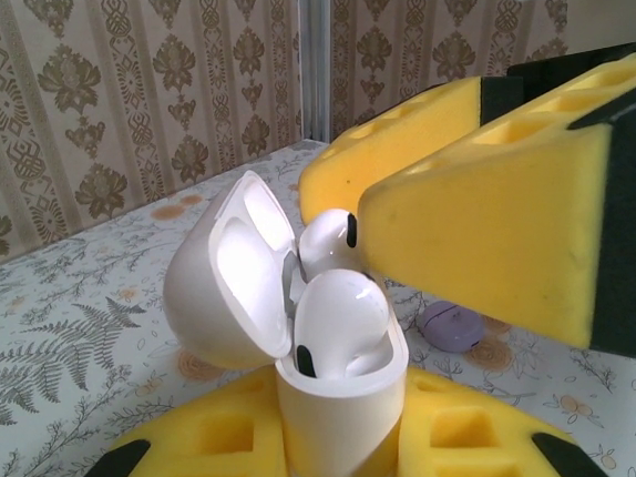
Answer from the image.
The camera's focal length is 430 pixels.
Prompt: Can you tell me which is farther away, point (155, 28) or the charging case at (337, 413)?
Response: point (155, 28)

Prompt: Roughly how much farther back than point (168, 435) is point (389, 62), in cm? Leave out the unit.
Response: 65.3

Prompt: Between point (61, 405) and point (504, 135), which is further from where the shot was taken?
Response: point (61, 405)

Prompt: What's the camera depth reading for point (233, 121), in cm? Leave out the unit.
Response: 70.0

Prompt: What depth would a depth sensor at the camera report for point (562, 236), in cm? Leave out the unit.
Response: 5.9

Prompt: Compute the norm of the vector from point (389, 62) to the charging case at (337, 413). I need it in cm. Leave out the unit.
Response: 74.1

